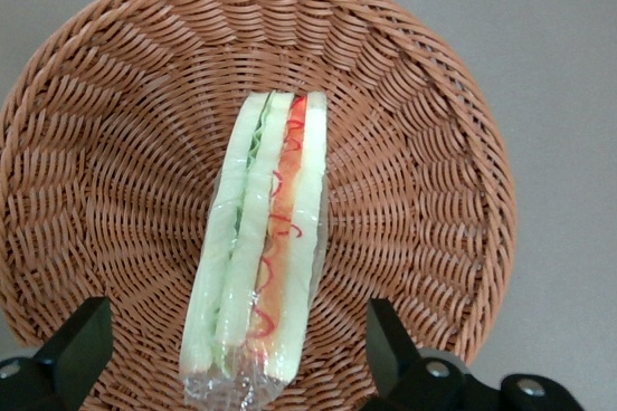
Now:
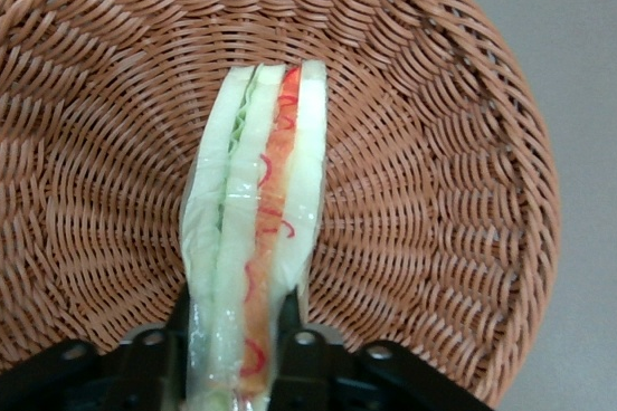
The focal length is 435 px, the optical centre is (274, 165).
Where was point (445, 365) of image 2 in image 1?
[422, 341]
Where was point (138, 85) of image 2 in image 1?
[163, 103]
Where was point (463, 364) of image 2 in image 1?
[437, 340]
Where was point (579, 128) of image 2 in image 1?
[544, 139]
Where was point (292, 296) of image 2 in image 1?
moved
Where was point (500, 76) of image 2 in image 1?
[465, 100]
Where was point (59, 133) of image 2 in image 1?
[97, 143]
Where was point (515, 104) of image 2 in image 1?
[478, 123]
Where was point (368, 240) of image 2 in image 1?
[358, 235]
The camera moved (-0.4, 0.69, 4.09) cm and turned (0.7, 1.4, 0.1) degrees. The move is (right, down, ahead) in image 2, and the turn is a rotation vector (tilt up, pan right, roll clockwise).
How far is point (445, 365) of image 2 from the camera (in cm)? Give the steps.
Match in image 1: (422, 341)
Lens distortion: small
Corrected for the turn = (422, 341) rotated by (-0.7, -1.4, -0.1) degrees = (411, 346)
Disparity in x = 411 - 445 = -34 px
Pixels from centre = 411 - 274 = 137 px
Depth = (focal length * move right - pixels from centre * move ahead) / disparity = (435 * (-0.4) - 137 * 4.09) / (-34) = (-174 - 560.33) / (-34) = -734.33 / (-34) = 21.6 cm
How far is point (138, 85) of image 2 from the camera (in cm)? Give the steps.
Match in image 1: (163, 103)
Lens distortion: small
Corrected for the turn = (163, 103) rotated by (-0.7, -1.4, -0.1) degrees = (152, 108)
Disparity in y = 108 - 85 = 23 px
Pixels from centre = 108 - 165 = -57 px
Depth = (focal length * move down - pixels from centre * move ahead) / disparity = (435 * 0.69 - (-57) * 4.09) / 23 = (300.15 - (-233.13)) / 23 = 533.28 / 23 = 23.2 cm
